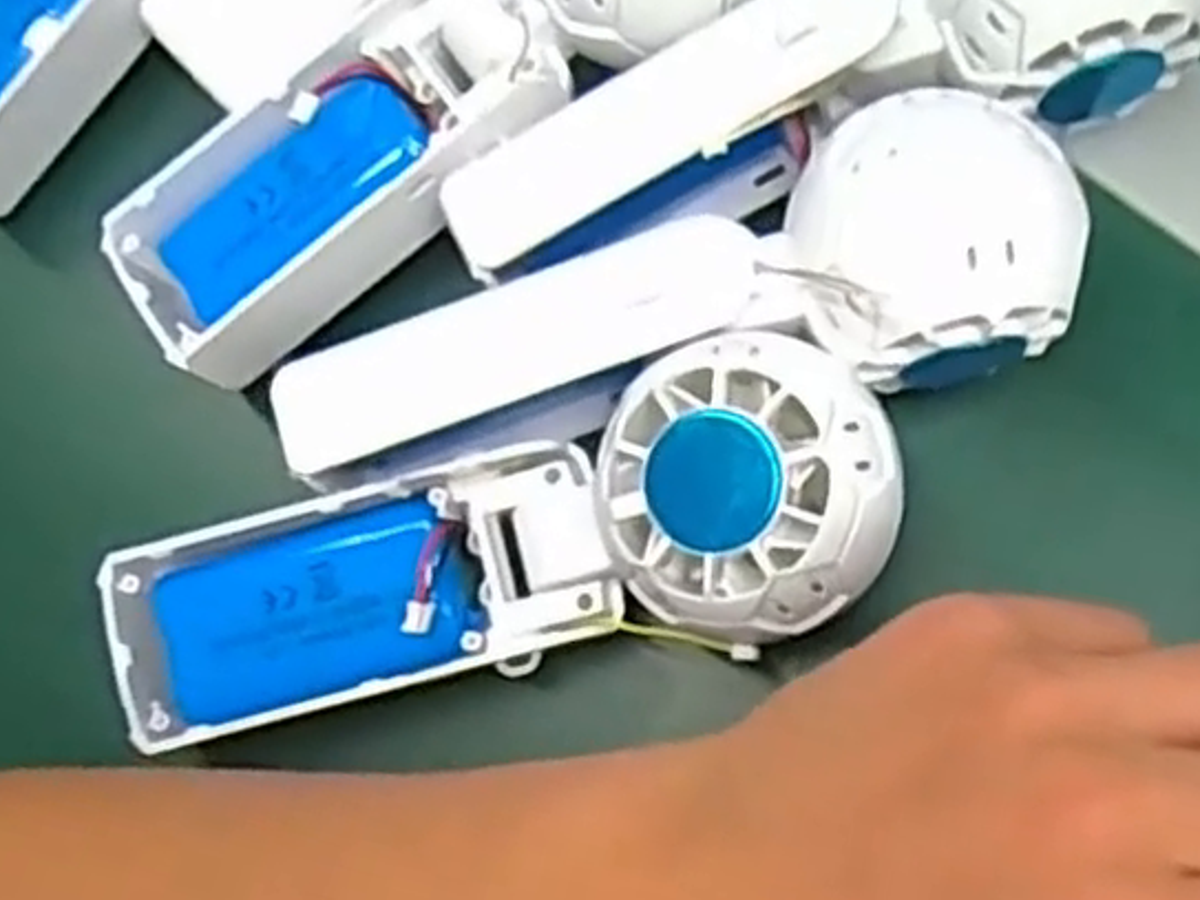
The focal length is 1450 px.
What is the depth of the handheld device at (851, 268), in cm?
31.3
